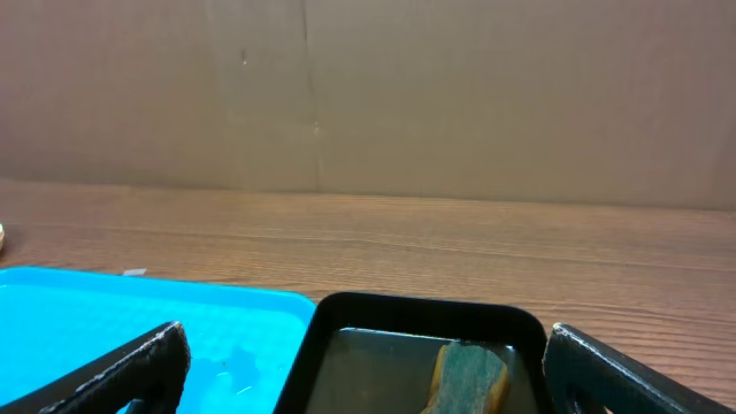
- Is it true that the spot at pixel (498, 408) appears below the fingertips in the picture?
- yes
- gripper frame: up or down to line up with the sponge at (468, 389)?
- down
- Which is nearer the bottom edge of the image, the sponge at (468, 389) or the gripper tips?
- the sponge at (468, 389)
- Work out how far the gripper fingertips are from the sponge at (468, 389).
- 21.0 cm
